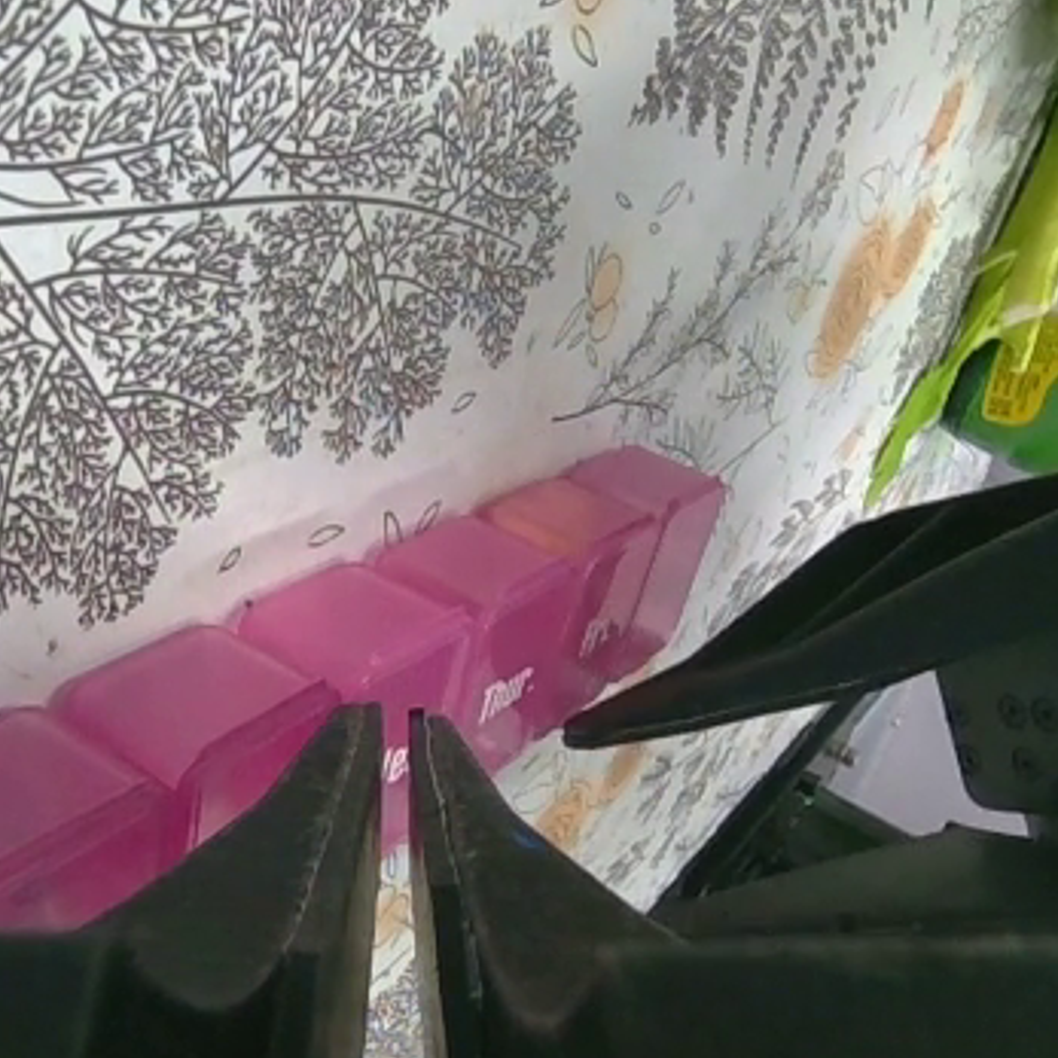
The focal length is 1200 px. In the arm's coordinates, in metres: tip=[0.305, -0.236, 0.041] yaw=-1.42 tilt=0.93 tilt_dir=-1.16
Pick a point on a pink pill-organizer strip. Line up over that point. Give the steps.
Pink pill-organizer strip: at (35, 815)
Going straight down, the gripper lands at: (357, 717)
Offset right in the image ≈ -0.043 m
Offset up in the image ≈ 0.017 m, ignoring height (the point only appears below the landing spot because of the viewpoint)
Image right, in the arm's axes = (cos(yaw), sin(yaw)) = (cos(-1.42), sin(-1.42)) = (0.150, -0.989)
Image up, in the arm's axes = (-sin(yaw), cos(yaw)) = (0.989, 0.150)
Move = offset right × image right + offset up × image up = -0.043 × (0.150, -0.989) + 0.017 × (0.989, 0.150) = (0.010, 0.045) m
New position = tip + move = (0.305, -0.236) + (0.010, 0.045) = (0.315, -0.191) m
Length of the move = √(0.010² + 0.045²) = 0.046 m
Already lined up (within 0.02 m)? 0.046 ≥ 0.02, so no
